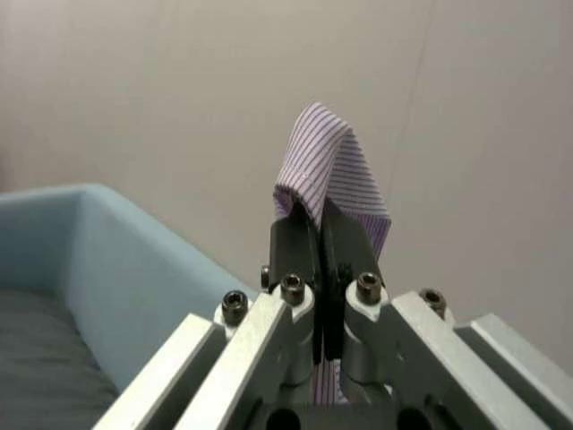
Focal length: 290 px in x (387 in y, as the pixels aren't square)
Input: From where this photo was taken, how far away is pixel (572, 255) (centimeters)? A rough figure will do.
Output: 43 cm.
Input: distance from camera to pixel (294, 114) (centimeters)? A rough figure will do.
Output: 76 cm.
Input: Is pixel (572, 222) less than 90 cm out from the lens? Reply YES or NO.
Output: YES.
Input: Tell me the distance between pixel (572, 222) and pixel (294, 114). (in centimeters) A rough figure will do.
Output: 56 cm.
